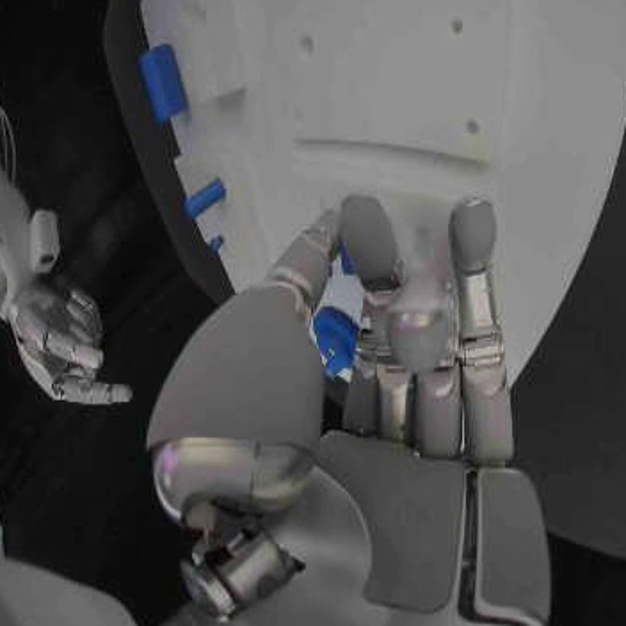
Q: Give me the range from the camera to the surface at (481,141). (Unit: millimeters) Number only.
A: 66
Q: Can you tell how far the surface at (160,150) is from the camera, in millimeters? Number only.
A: 312
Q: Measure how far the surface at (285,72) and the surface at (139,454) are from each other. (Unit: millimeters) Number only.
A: 866
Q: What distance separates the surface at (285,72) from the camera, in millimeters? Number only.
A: 103
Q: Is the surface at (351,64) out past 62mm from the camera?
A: yes
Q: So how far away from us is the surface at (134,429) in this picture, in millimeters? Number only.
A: 671
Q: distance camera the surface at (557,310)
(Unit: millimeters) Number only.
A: 83
